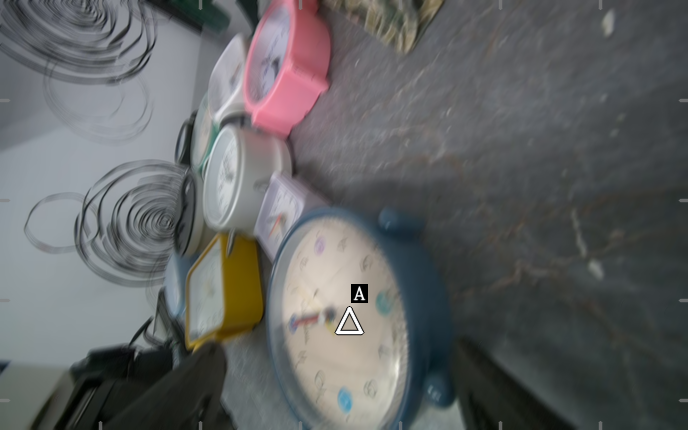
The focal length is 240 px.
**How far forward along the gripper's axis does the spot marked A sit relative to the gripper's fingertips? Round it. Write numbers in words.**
Three centimetres.

